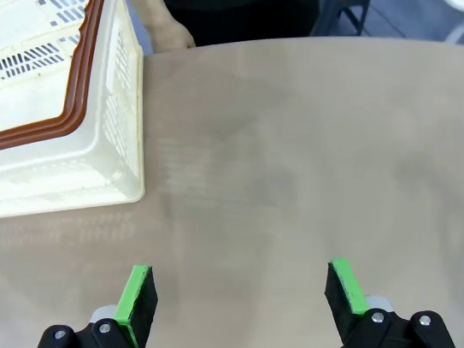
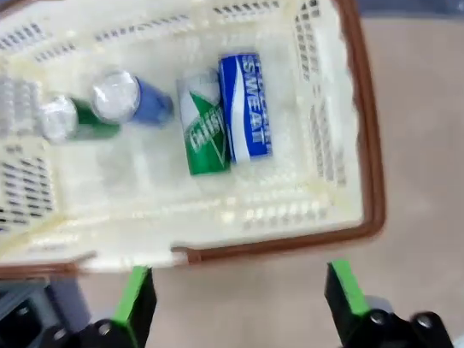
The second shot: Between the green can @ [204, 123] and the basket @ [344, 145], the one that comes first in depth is the basket.
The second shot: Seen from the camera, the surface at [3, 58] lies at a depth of 29.7 centimetres.
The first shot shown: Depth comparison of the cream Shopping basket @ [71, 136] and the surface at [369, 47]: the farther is the surface at [369, 47].
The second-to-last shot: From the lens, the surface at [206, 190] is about 39.1 centimetres away.
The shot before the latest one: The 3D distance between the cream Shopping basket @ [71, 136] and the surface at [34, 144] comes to 3.4 centimetres.
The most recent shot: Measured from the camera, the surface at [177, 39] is 38.6 centimetres away.
